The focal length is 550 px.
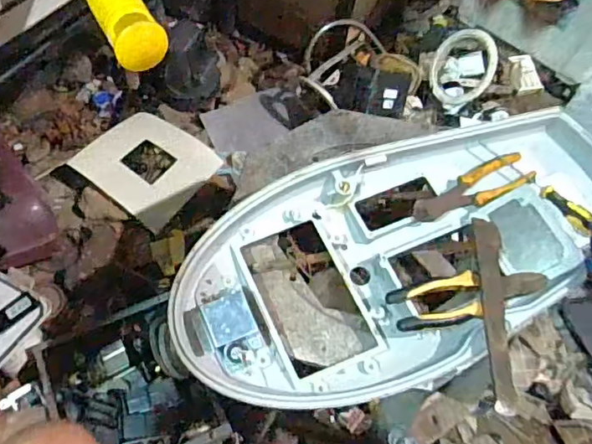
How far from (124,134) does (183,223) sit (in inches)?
10.49

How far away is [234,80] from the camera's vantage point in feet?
4.42

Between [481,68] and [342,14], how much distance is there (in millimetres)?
376

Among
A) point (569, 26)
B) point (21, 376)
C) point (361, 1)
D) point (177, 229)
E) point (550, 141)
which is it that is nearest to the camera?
point (550, 141)

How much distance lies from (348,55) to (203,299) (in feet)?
2.48

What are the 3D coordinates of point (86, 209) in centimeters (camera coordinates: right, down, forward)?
(-43.8, -2.7, 109.2)

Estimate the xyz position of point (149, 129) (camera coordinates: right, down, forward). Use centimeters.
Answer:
(-33.7, -21.2, 121.0)

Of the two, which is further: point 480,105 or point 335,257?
point 480,105

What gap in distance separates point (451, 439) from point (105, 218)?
754mm

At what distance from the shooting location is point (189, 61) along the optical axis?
1213mm

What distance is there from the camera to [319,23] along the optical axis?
1.20 metres

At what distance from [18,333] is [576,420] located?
3.079ft

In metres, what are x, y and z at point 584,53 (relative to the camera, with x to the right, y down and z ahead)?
(0.638, -0.385, 1.329)

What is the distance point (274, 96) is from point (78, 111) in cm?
47.6

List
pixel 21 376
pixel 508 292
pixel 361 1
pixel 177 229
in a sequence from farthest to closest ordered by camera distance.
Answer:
pixel 361 1 > pixel 177 229 > pixel 21 376 > pixel 508 292

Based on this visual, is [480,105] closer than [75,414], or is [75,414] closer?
[75,414]

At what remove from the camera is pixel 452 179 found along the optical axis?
2.497ft

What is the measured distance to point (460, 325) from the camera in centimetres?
67.0

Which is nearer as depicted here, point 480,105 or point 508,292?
point 508,292

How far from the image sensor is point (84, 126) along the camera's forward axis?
123.7 cm

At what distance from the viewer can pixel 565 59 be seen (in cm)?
135.3

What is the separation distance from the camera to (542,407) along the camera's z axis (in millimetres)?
1032

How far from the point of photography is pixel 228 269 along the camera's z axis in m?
0.68
